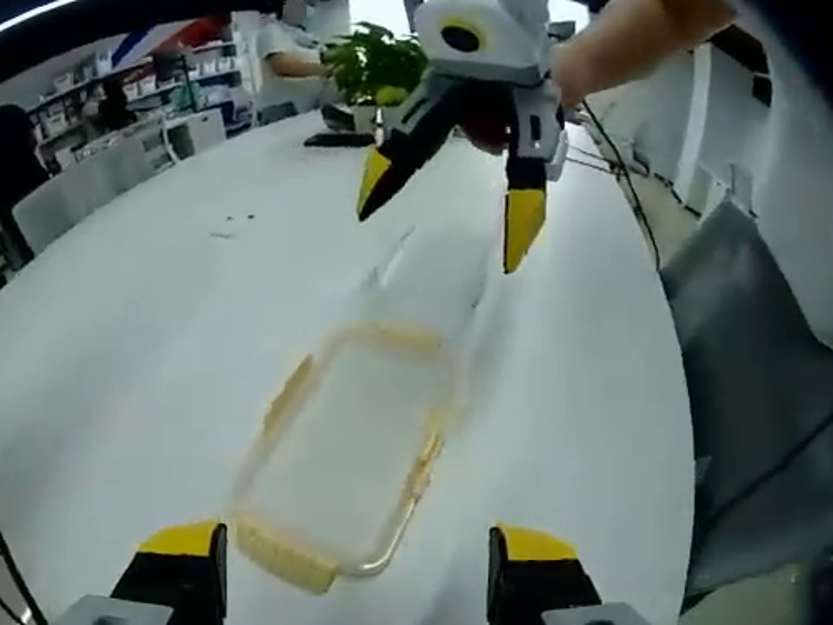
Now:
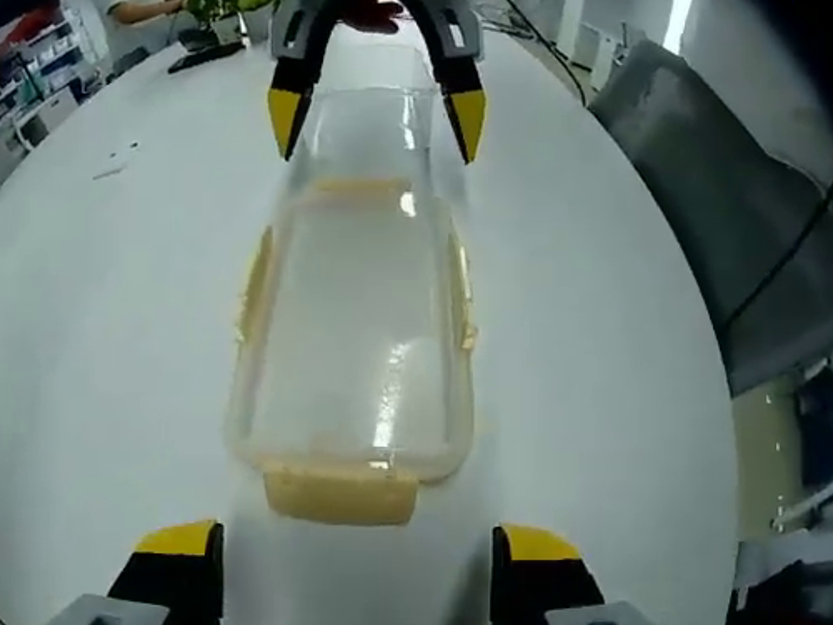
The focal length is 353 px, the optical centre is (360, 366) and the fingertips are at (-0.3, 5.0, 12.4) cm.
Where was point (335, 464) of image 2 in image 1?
[288, 536]
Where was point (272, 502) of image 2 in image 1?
[238, 544]
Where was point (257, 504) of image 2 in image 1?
[231, 541]
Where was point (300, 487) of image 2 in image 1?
[259, 541]
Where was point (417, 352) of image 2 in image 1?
[382, 487]
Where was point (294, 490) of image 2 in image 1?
[254, 542]
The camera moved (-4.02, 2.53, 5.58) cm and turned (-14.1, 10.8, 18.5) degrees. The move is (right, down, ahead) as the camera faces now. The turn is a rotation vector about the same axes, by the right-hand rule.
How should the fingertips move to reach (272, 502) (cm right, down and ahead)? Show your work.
Same point in image 1: (238, 544)
Lens distortion: noticeable, but triangulation still works here
With the camera's turn undone = (238, 544) rotated by (14.1, -10.8, -18.5) degrees = (225, 492)
Disparity in x = 225 - 272 = -47 px
Pixels from centre = 225 - 360 = -135 px
Depth = (focal length * move right - pixels from centre * move ahead) / disparity = (353 * (-4.02) - (-135) * 5.58) / (-47) = (-1419.06 - (-753.3)) / (-47) = -665.76 / (-47) = 14.2 cm
Right of the camera ~ -3.8 cm
Down from the camera ~ 5.9 cm
Offset = (right, down, depth) - fingertips = (-3.8, 5.9, 14.2) - (-0.3, 5.0, 12.4) = (-3.5, 0.9, 1.8) cm
Between the fingers? no
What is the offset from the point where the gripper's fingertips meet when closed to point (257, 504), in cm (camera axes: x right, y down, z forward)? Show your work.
Same point in image 1: (231, 541)
Lens distortion: too large to triangulate
Depth ~ 14.4 cm
Right of the camera ~ -4.6 cm
Down from the camera ~ 6.1 cm
Offset = (right, down, depth) - fingertips = (-4.6, 6.1, 14.4) - (-0.3, 5.0, 12.4) = (-4.3, 1.1, 2.0) cm
Between the fingers? no
